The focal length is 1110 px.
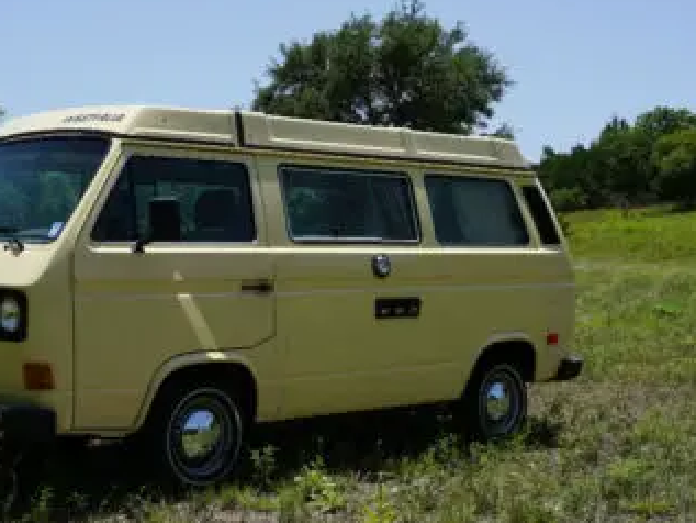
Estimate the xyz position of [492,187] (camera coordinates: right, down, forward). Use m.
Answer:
(1.32, -0.68, 10.38)

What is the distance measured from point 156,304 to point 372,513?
6.28ft

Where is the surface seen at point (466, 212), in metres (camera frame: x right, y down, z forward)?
(1.04, -0.44, 9.99)

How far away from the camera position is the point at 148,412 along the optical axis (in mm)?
7348

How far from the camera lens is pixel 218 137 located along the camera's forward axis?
7.90 meters

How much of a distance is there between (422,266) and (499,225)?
140 centimetres

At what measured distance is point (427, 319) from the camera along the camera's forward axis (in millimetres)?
9261

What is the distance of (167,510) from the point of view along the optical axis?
7.04 meters

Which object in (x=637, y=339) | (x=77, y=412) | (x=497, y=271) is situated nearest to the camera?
(x=77, y=412)

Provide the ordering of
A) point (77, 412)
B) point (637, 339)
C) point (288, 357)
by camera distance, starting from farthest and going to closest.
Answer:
point (637, 339)
point (288, 357)
point (77, 412)

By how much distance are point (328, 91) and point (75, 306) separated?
60.2 meters

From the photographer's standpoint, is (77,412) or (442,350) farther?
(442,350)

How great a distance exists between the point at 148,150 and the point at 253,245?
3.49 ft

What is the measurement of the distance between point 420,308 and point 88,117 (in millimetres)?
3179

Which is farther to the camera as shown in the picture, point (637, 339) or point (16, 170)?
point (637, 339)

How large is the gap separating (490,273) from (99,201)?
4035 mm

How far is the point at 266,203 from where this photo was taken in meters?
8.13

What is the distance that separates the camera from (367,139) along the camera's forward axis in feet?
29.8

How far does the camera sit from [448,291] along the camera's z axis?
9.46 metres

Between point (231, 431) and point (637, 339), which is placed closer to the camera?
point (231, 431)

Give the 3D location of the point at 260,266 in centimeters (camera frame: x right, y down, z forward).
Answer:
(-63, 4, 792)

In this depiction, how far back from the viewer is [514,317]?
33.3 ft

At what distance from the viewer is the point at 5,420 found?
256 inches
